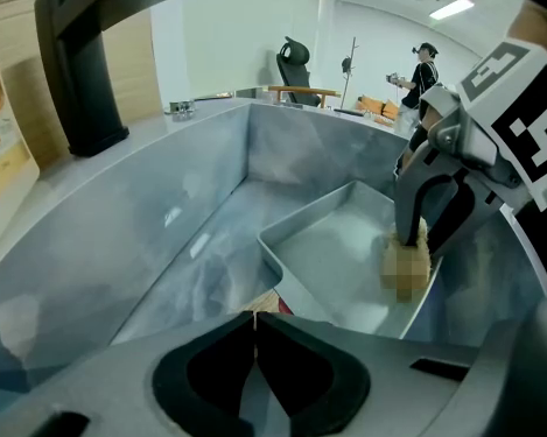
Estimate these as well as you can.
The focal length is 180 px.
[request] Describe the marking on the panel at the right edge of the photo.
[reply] Black-and-white square fiducial markers
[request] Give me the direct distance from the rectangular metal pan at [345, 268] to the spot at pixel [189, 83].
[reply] about 0.759 meters
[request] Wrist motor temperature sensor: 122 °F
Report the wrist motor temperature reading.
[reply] 122 °F
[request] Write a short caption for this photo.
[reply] Gripper working over a tray in a basin
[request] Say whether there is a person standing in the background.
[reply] Yes, there is
